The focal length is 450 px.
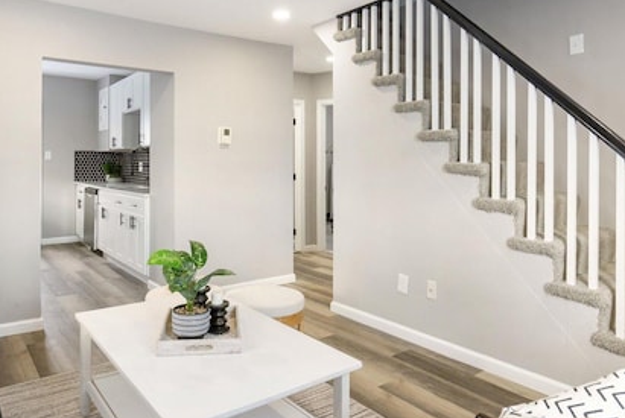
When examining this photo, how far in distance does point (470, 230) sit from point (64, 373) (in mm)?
2529

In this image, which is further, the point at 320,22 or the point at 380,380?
the point at 320,22

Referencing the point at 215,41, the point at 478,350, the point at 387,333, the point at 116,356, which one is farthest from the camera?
the point at 215,41

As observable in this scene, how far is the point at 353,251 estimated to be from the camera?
363 centimetres

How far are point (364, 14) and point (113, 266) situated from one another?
389cm

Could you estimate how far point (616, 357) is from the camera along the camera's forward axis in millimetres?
2260

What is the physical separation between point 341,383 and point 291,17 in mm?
2918

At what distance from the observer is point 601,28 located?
2.97 metres

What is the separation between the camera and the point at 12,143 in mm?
3036

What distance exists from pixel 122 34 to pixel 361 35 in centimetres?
187

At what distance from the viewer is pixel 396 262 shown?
130 inches

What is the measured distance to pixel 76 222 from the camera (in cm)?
662

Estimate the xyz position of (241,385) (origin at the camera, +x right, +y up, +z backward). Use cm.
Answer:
(-24, -58, -149)

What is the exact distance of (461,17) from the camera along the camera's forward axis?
2827 millimetres

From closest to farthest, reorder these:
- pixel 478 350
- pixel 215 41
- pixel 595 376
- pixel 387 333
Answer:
pixel 595 376
pixel 478 350
pixel 387 333
pixel 215 41

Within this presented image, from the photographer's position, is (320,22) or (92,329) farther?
(320,22)

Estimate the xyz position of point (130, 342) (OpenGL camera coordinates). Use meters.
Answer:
(-0.73, -0.53, -1.78)

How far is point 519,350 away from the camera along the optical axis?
2.63 metres

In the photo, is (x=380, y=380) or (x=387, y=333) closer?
(x=380, y=380)

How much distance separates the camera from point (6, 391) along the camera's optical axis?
2.29m

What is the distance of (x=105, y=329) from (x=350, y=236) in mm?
2127

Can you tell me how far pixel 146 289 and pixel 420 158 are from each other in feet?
9.25

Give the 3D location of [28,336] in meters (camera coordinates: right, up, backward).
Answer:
(-1.99, -0.89, -3.06)
